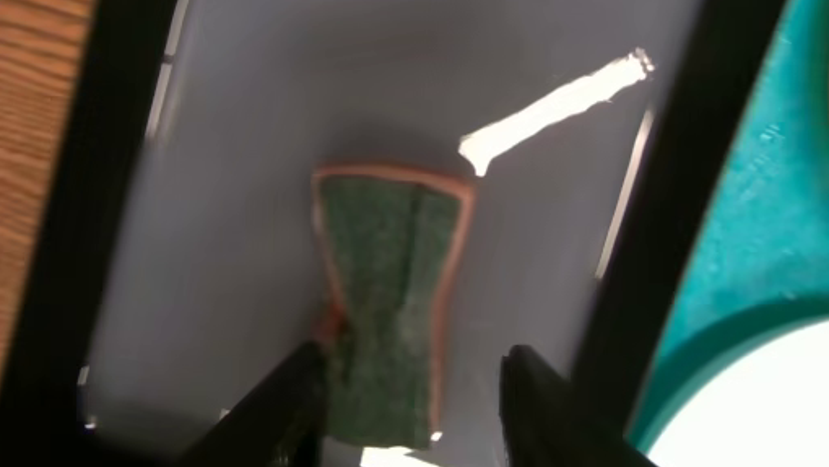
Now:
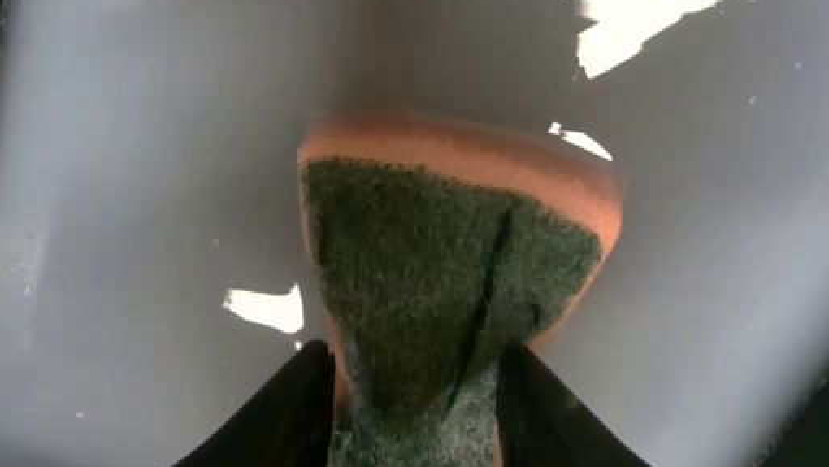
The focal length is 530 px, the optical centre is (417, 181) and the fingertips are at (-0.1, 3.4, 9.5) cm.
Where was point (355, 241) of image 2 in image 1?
[344, 211]
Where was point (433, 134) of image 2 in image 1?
[381, 163]
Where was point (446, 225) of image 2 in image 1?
[392, 202]
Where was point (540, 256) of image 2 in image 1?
[437, 214]
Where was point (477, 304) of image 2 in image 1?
[408, 240]
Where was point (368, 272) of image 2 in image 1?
[351, 226]
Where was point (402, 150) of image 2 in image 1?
[366, 170]
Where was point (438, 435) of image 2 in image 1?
[396, 324]
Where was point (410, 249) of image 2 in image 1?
[371, 213]
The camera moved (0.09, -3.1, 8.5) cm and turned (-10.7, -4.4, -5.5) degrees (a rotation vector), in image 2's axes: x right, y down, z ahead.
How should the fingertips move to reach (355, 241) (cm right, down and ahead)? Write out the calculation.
In image 1: (344, 211)
Lens distortion: small
With the camera's turn undone = (344, 211) rotated by (10.7, 4.4, 5.5) degrees = (387, 107)
Shift in y = 107 - 241 = -134 px
Pixels from centre = 107 - 181 = -74 px
Depth = (focal length · move down - pixels from centre · move ahead) / shift = (530 · (-3.1) - (-74) · 8.5) / (-134) = (-1643 - (-629)) / (-134) = -1014 / (-134) = 7.6 cm
Right of the camera = (x - centre x) · depth / focal length = (355 - 417) · 7.6 / 530 = -0.9 cm
Down from the camera = (y - centre y) · depth / focal length = (241 - 181) · 7.6 / 530 = 0.9 cm
Offset = (right, down, depth) - fingertips = (-0.9, 0.9, 7.6) - (-0.1, 3.4, 9.5) = (-0.8, -2.5, -1.9) cm
Between the fingers? no
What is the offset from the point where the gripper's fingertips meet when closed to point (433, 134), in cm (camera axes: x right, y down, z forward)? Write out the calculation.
In image 1: (381, 163)
Lens distortion: small
With the camera's turn undone = (381, 163) rotated by (10.7, 4.4, 5.5) degrees = (428, 61)
Shift in y = 61 - 134 = -73 px
Pixels from centre = 61 - 181 = -120 px
Depth = (focal length · move down - pixels from centre · move ahead) / shift = (530 · (-3.1) - (-120) · 8.5) / (-73) = (-1643 - (-1020)) / (-73) = -623 / (-73) = 8.5 cm
Right of the camera = (x - centre x) · depth / focal length = (433 - 417) · 8.5 / 530 = 0.3 cm
Down from the camera = (y - centre y) · depth / focal length = (134 - 181) · 8.5 / 530 = -0.8 cm
Offset = (right, down, depth) - fingertips = (0.3, -0.8, 8.5) - (-0.1, 3.4, 9.5) = (0.4, -4.2, -1.0) cm
Between the fingers? no
